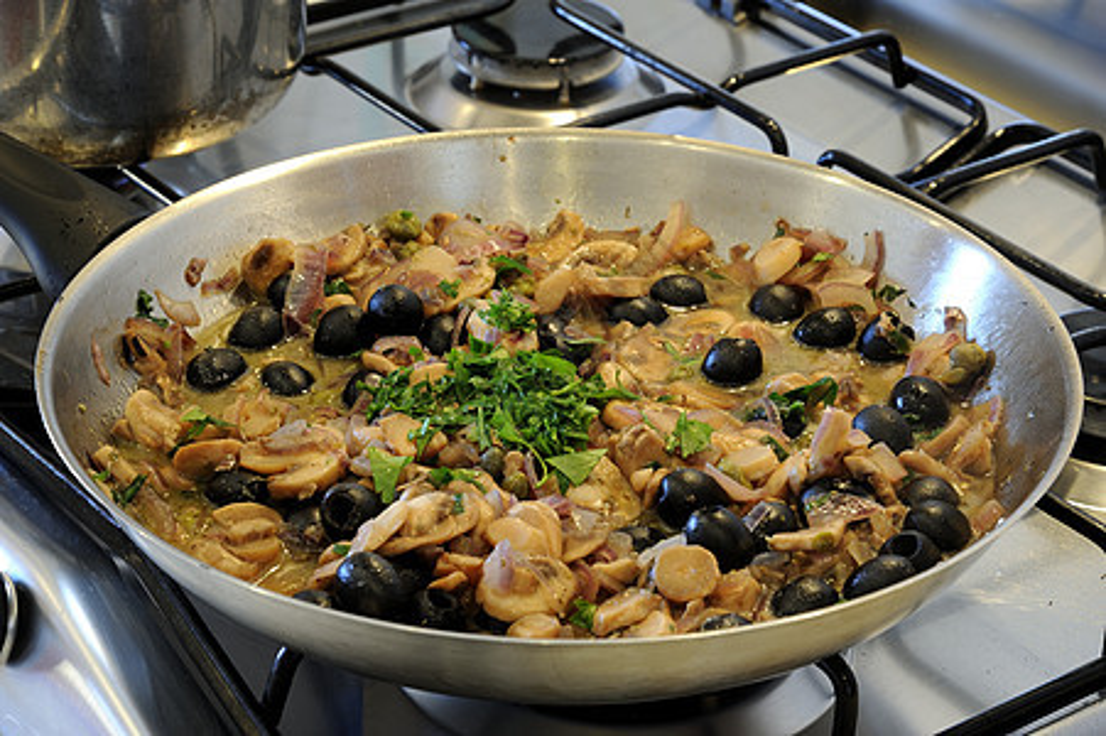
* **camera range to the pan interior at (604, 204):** 26 in
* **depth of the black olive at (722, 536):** 21 in
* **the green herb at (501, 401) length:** 3 in
